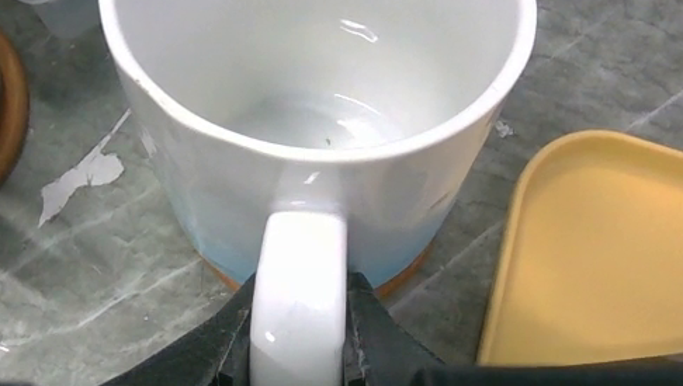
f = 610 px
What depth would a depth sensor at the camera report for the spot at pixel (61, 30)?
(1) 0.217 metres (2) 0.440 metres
1
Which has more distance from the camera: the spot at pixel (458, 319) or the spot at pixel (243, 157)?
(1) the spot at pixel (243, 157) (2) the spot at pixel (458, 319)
2
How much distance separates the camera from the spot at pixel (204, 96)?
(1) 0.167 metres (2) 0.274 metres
1
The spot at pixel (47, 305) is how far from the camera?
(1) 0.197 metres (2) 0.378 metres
1
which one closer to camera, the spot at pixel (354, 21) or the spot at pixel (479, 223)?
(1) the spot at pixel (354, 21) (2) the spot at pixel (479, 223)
1
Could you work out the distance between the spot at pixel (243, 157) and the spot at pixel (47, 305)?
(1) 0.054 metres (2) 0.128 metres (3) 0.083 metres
2
